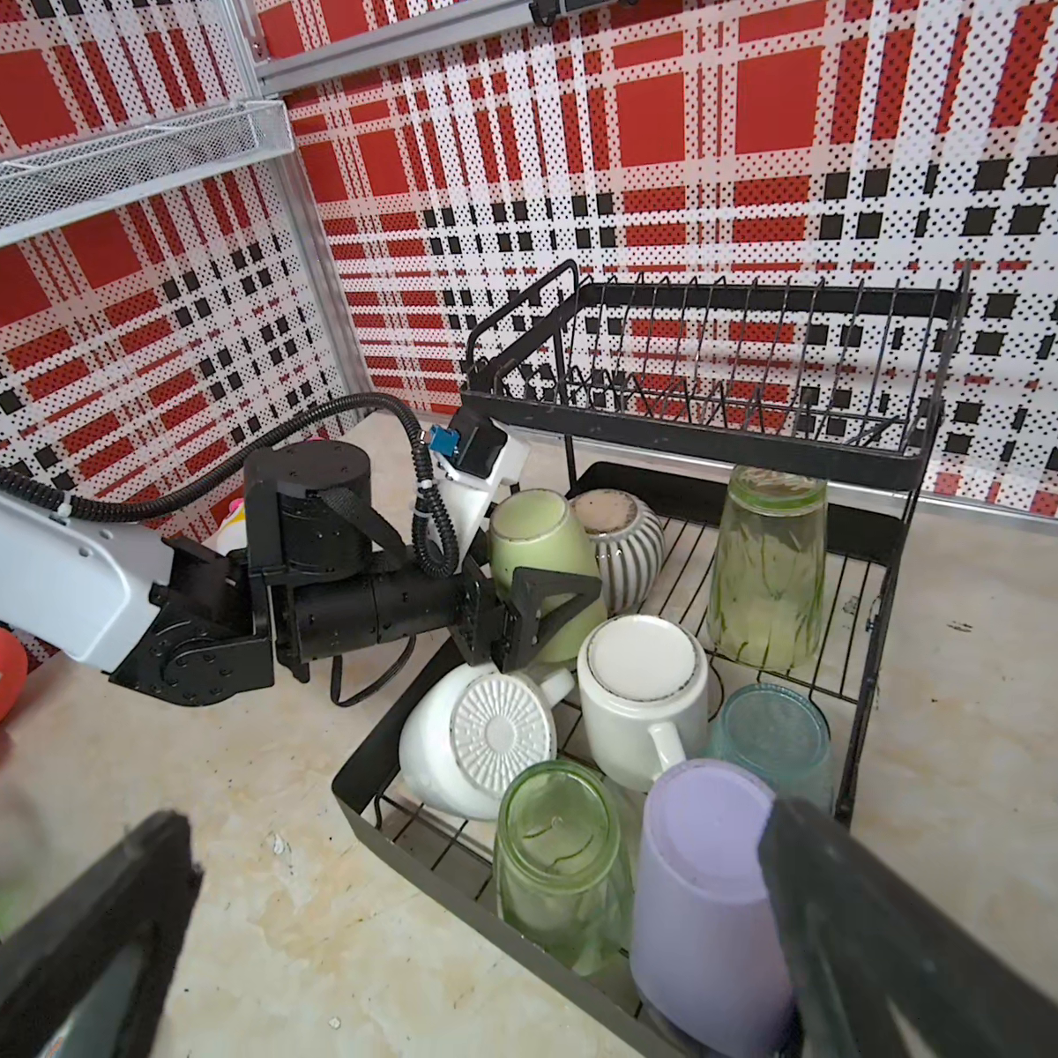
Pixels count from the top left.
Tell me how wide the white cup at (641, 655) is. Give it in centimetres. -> 7.6 cm.
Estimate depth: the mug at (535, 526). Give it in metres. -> 0.405 m.
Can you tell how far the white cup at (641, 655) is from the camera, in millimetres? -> 390 mm.
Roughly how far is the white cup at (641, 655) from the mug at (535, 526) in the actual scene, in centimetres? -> 10.5 cm.
